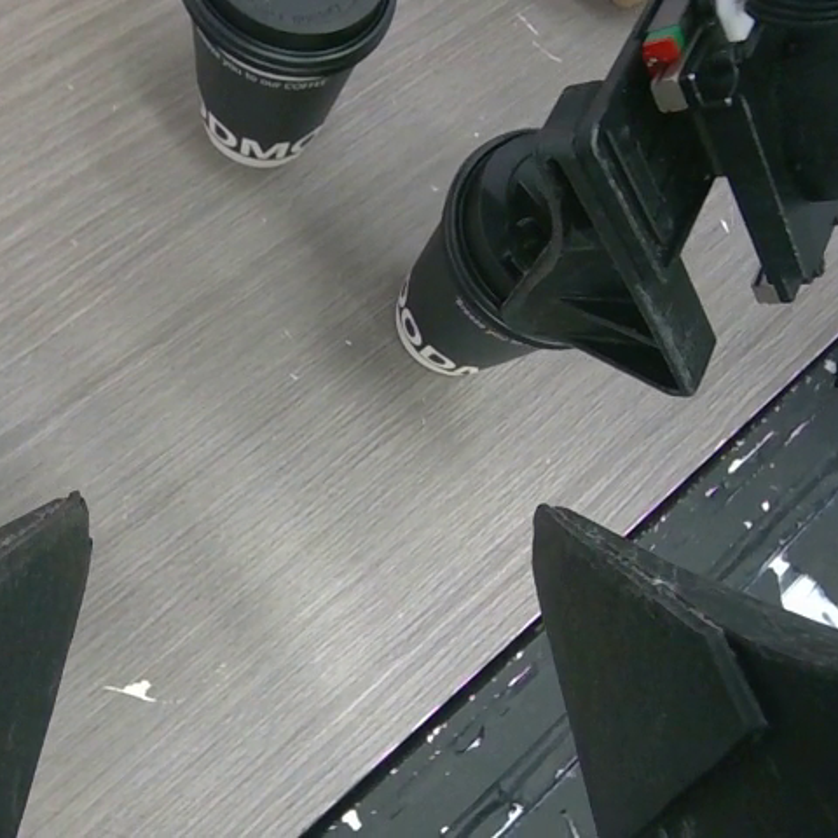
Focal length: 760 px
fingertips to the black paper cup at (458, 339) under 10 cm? no
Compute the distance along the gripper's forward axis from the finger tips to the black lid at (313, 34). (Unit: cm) 21.6
